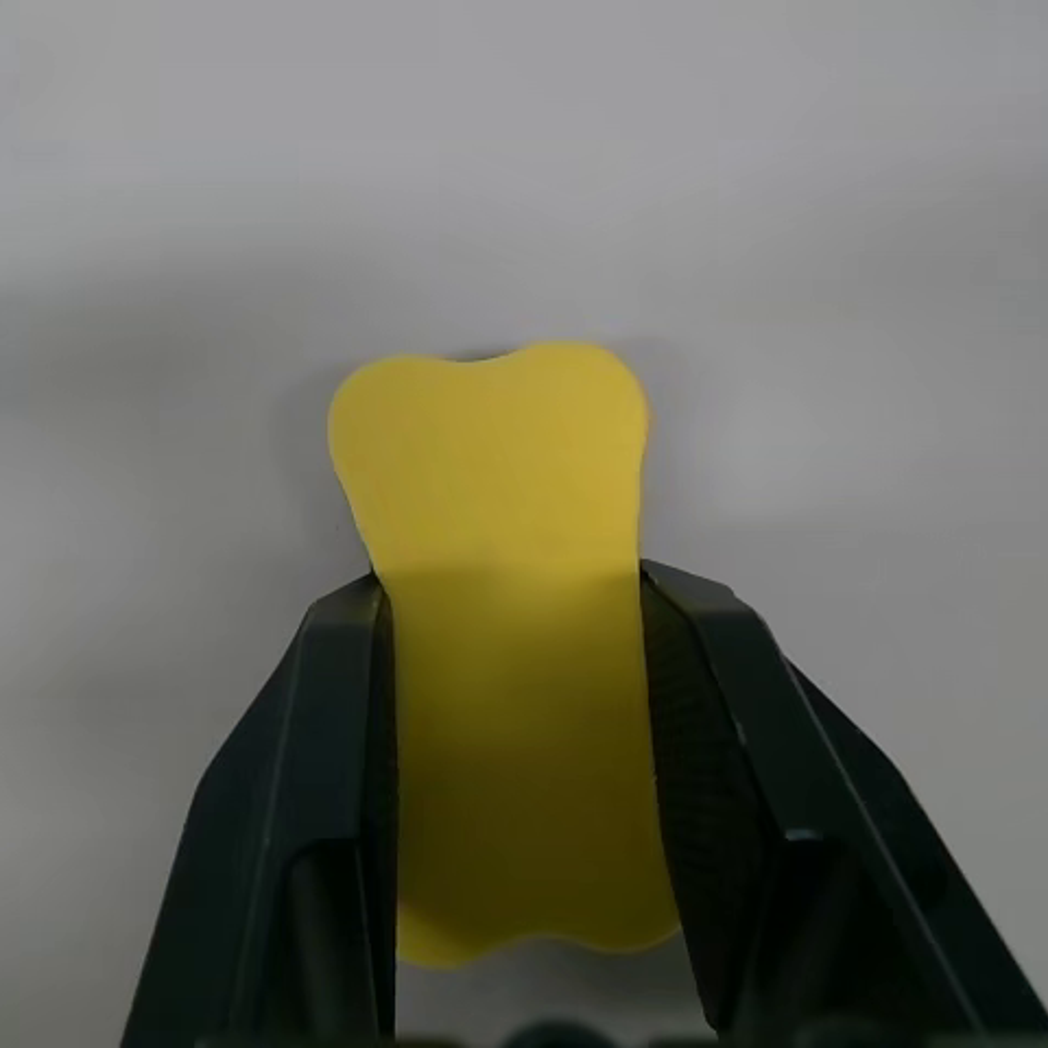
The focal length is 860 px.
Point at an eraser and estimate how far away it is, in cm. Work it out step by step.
Position in the image: (494, 470)
Edges: (482, 358), (532, 936)
Span in pixels = √((532 - 482)² + (936 - 358)²) = 580 px
Actual span ≈ 6.1 cm
Distance from the camera = focal length · actual span / span in pixels = 860 · 6.1 / 580 = 9.0 cm
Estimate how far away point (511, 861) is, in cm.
8.5
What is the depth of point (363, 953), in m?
0.06
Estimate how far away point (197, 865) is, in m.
0.06
